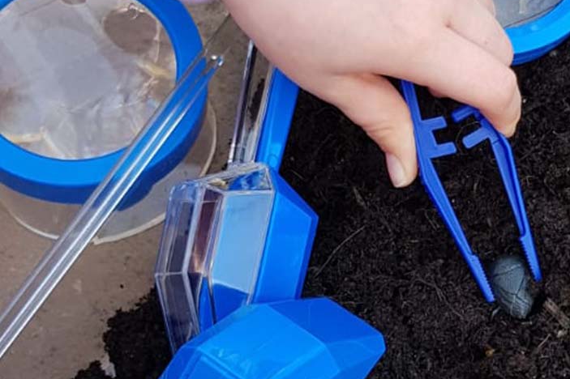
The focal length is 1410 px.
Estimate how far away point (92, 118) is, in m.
0.54
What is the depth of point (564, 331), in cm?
49.9
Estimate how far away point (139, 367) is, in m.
0.51
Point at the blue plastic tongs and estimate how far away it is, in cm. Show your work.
Location: (439, 193)
Opposite edges: (407, 81), (535, 278)
Size in the image = √((535 − 407)² + (278 − 81)²) = 235 px
True size ≈ 8.3 cm
Depth = focal length × true size ÷ size in the image = 1410 × 8.3 ÷ 235 = 49.8 cm
